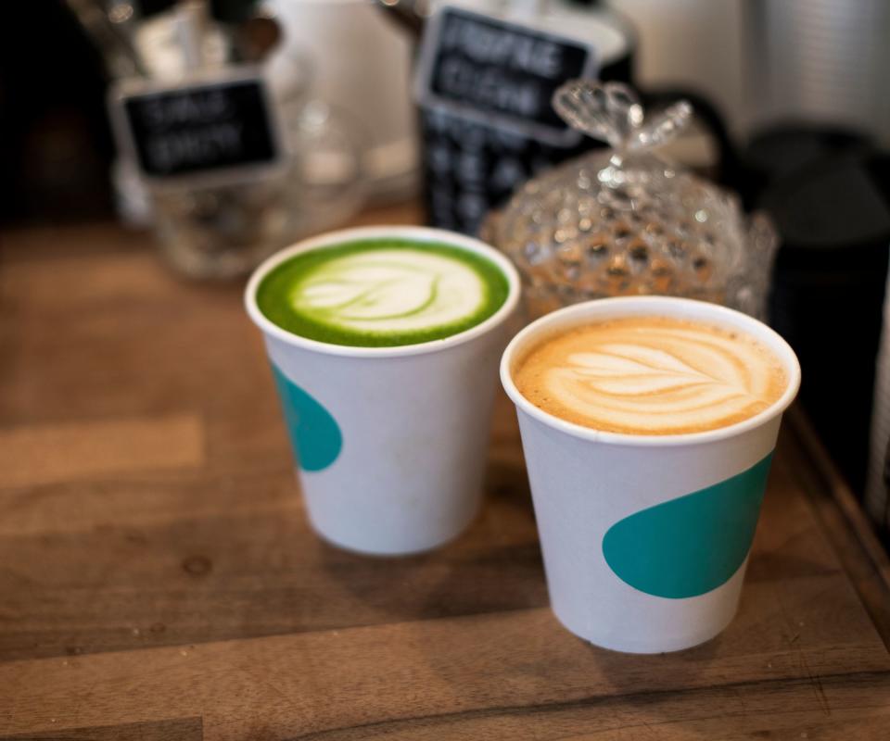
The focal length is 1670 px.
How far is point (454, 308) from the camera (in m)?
0.50
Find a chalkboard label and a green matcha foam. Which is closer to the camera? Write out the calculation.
Chalkboard label: pixel (500, 72), depth ≈ 58.0 cm
Green matcha foam: pixel (381, 292), depth ≈ 50.7 cm
Comparison: 50.7 < 58.0
Answer: green matcha foam
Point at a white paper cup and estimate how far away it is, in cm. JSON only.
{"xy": [626, 488], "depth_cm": 43.2}
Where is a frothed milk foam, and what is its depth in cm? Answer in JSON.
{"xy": [652, 375], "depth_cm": 45.8}
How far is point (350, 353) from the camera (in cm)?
46.4
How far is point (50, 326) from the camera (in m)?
0.66
